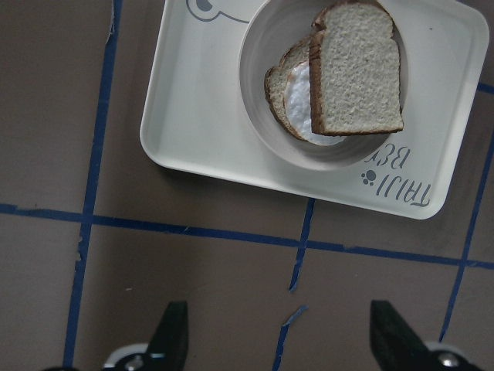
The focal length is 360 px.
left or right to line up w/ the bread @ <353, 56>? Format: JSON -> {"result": "right"}
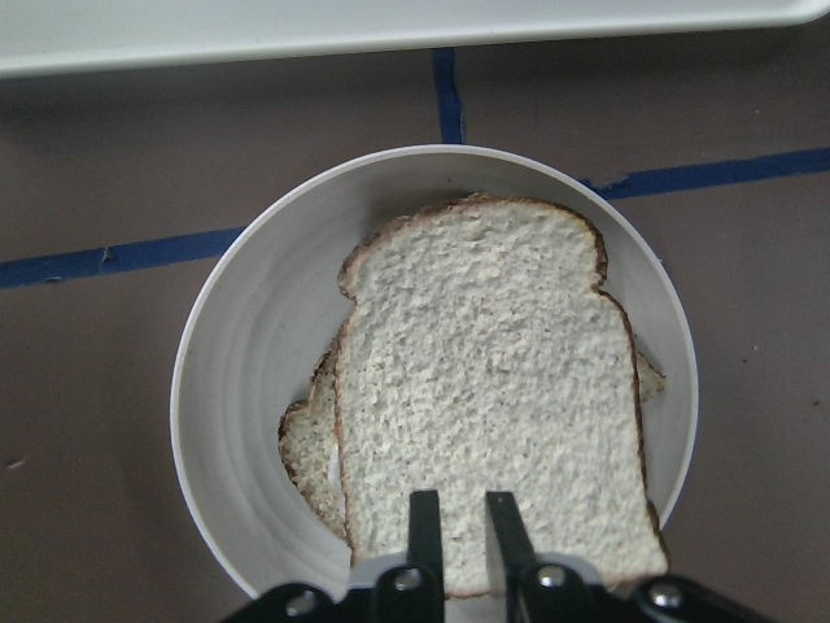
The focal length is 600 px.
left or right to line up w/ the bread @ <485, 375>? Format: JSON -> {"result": "right"}
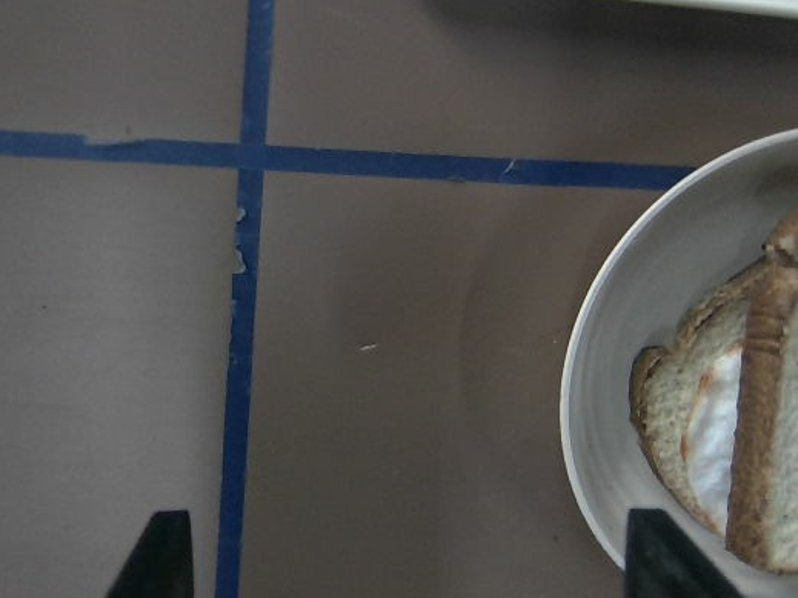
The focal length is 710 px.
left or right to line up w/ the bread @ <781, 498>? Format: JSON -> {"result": "right"}
